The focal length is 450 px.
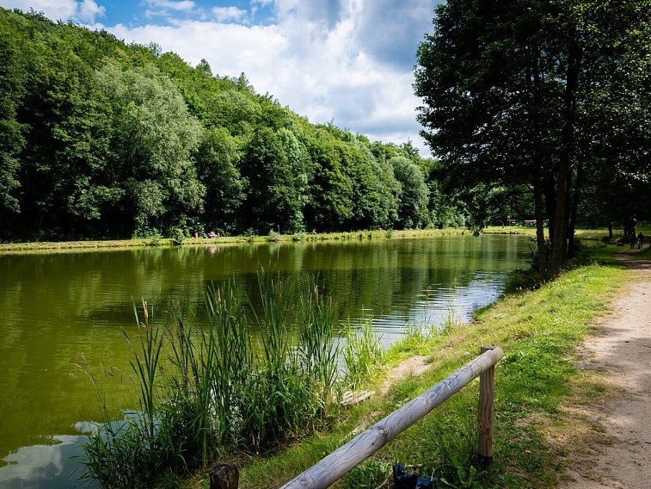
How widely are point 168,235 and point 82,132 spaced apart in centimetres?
1275

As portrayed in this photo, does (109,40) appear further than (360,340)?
Yes

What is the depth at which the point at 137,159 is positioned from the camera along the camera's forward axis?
4351 cm

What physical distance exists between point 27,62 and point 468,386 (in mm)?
44614

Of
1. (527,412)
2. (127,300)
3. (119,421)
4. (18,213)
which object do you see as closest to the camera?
(527,412)

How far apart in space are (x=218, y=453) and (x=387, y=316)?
902 cm

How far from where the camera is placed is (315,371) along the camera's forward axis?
6737mm

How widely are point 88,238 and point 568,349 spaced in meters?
42.0

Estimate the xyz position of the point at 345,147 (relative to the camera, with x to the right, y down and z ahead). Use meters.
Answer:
(3.33, -16.44, 76.85)

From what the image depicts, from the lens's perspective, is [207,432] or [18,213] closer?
[207,432]

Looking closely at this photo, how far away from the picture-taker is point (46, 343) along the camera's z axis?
33.6ft

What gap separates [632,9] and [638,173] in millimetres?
5216

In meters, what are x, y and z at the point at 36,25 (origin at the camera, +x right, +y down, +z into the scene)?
(-37.57, -28.45, 57.83)

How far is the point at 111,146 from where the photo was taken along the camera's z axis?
4230 centimetres

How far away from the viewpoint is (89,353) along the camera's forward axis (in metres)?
9.53

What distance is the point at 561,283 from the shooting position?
13.9m

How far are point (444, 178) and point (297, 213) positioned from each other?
138ft

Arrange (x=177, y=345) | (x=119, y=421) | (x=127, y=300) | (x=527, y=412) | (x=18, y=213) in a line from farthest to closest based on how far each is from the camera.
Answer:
1. (x=18, y=213)
2. (x=127, y=300)
3. (x=177, y=345)
4. (x=119, y=421)
5. (x=527, y=412)

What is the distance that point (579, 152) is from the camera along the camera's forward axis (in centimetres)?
1555

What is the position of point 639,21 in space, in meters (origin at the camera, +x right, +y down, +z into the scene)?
(9.57, -6.81, 14.02)

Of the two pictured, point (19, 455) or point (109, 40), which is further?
point (109, 40)

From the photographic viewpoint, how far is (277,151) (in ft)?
193

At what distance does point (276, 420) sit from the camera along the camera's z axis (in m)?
6.01
